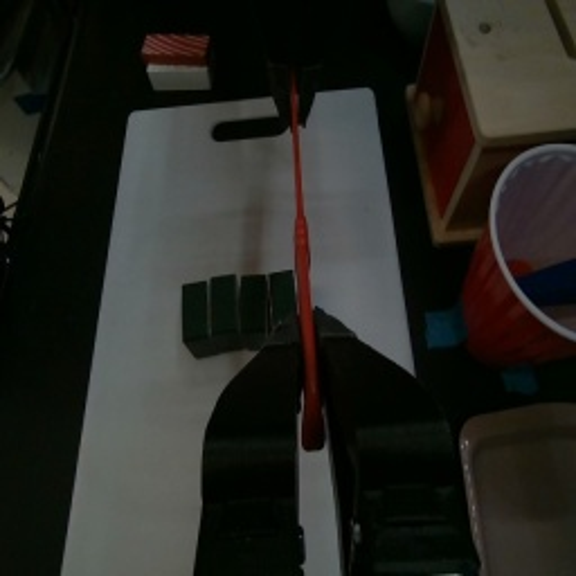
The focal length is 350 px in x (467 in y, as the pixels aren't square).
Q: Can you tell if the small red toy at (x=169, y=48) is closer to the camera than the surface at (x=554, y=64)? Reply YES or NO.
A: NO.
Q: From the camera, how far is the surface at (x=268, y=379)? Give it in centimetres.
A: Around 9.0 centimetres.
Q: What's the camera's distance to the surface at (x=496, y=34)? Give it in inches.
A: Around 9.7 inches.
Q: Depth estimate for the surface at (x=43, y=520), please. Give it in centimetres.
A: Around 26.8 centimetres.
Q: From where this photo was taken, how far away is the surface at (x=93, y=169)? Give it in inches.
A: Around 15.0 inches.
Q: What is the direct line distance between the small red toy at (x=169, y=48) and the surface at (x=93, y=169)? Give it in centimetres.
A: Around 13.0 centimetres.
